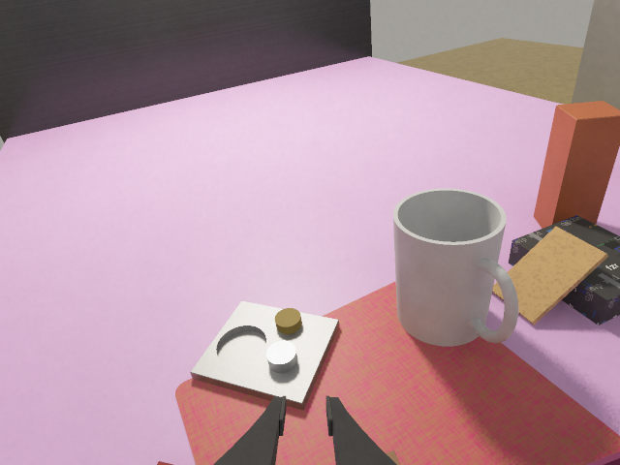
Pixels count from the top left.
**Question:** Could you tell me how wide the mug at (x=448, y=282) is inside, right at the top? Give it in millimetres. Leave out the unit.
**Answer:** 84

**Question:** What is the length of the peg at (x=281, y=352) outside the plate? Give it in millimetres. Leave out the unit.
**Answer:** 12

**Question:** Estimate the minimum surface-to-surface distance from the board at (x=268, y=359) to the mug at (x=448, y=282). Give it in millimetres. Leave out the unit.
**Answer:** 59

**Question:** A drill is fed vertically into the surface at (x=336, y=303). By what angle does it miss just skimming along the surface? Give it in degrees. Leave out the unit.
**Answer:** 88

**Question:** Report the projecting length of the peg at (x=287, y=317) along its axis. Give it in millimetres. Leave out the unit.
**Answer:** 10

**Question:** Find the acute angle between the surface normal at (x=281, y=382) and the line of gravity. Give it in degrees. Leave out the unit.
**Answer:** 0

